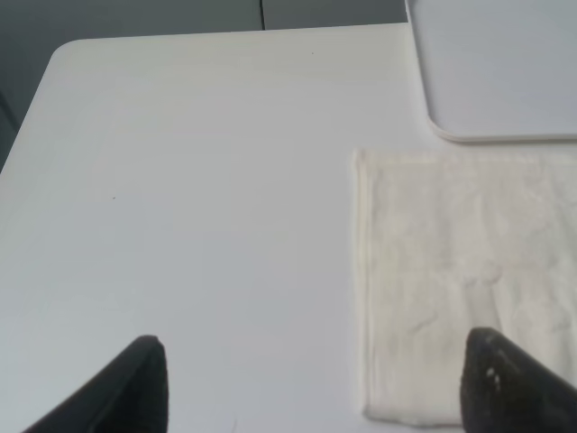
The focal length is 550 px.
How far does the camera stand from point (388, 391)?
0.342m

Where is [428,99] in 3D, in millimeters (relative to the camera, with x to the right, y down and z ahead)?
(133, -108, 521)

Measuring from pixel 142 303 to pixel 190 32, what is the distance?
397 millimetres

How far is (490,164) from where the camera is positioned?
1.527 feet

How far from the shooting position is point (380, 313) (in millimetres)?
377

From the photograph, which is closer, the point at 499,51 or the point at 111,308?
the point at 111,308

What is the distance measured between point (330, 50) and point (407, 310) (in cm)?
31.6

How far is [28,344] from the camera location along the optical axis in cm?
37.1

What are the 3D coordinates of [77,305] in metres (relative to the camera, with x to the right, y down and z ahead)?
(-0.148, 0.064, 0.390)

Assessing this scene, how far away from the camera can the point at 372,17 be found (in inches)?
25.99

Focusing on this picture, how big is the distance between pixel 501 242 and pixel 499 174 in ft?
0.238

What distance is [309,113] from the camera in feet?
1.696

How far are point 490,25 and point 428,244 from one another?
309 mm

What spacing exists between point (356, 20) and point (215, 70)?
0.205 m

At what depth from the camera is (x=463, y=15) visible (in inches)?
23.90

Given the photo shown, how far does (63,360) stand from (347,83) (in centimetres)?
35.5

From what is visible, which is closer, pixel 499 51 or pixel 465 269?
pixel 465 269

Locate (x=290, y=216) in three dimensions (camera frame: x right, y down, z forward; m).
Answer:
(0.002, 0.002, 0.437)

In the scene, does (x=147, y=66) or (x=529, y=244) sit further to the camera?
(x=147, y=66)

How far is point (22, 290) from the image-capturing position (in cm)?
39.9

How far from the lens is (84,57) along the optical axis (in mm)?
581
